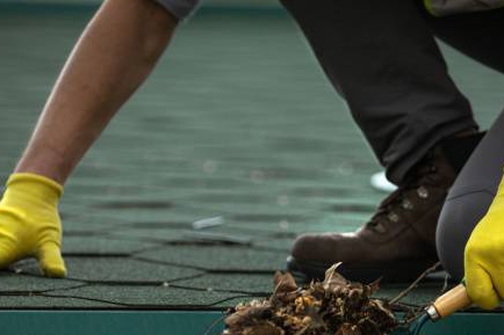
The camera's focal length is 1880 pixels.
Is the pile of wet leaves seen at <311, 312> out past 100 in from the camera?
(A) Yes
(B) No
B
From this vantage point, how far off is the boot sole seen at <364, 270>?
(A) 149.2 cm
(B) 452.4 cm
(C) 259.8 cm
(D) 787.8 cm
C
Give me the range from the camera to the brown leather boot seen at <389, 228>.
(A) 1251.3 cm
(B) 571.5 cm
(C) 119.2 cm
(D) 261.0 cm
D
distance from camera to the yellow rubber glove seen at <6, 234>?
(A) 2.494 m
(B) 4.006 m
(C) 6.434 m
A
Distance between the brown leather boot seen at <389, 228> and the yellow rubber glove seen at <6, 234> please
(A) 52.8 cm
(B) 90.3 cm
A
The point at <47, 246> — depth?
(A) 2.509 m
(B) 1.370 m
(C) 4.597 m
A
